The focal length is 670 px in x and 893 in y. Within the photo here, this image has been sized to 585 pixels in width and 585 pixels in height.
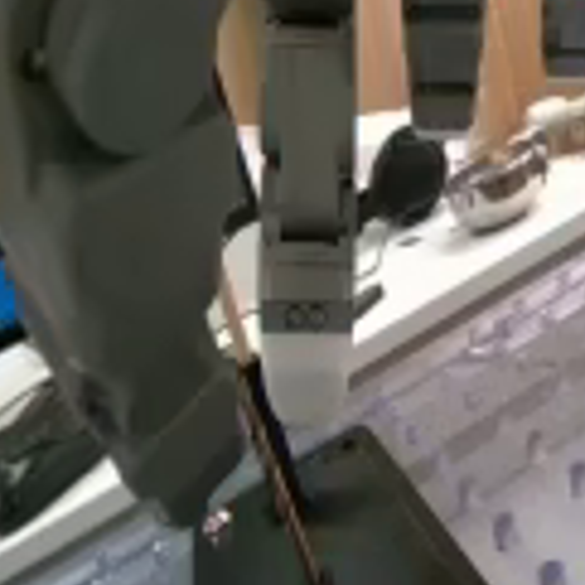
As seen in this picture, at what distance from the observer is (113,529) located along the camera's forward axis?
1.902 feet

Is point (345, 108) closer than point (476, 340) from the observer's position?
Yes

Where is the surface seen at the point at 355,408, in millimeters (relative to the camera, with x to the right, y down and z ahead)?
(27, 38, 285)

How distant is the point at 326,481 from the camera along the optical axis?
0.724ft

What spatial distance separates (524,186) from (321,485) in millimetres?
532

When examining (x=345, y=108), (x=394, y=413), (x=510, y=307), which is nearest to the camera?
(x=345, y=108)

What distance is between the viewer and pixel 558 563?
0.148 meters

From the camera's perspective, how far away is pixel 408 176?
0.887m

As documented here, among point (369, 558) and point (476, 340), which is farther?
point (476, 340)

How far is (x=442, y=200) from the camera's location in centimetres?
93.5

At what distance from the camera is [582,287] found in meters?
0.281

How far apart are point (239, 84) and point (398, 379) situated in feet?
7.854

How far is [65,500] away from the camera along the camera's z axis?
59.5 cm

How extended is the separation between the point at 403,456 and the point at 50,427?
61.6 centimetres

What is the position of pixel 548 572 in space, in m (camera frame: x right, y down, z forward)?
(0.060, 0.050, 0.146)

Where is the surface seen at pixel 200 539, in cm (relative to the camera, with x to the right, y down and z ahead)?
(-3.0, 6.2, 22.7)

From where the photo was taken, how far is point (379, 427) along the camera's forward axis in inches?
10.20

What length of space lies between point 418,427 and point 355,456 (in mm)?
32

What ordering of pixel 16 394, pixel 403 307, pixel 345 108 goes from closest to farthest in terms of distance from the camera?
pixel 345 108
pixel 403 307
pixel 16 394

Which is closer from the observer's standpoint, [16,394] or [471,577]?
[471,577]

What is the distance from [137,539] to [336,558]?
125 mm

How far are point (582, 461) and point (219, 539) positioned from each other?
0.116m

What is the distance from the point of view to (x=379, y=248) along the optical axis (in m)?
0.855
